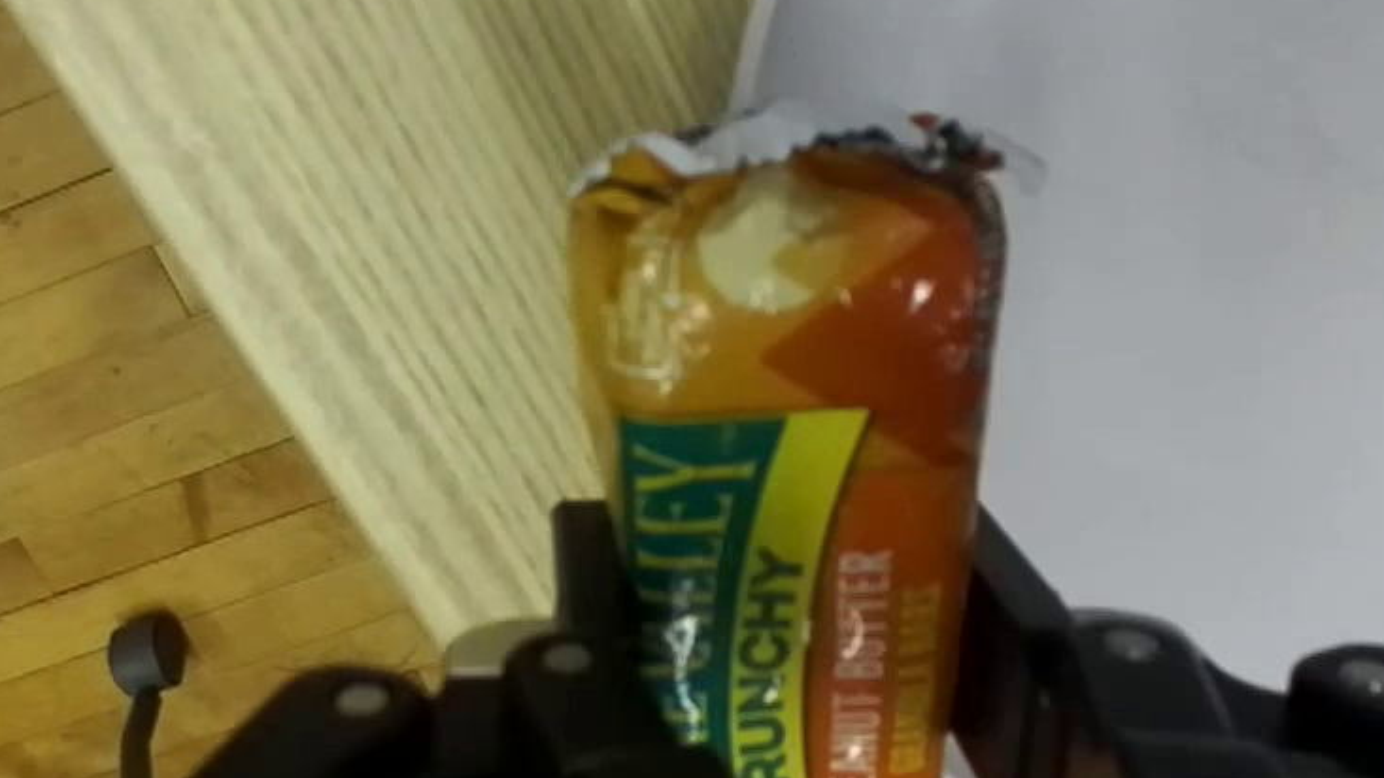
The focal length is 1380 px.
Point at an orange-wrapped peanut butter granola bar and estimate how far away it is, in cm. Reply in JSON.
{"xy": [790, 325], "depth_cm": 12.2}
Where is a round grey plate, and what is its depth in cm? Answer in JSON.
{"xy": [1337, 248], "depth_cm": 19.9}
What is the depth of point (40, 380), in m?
1.043
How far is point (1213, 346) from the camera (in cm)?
20.6
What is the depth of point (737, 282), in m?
0.121
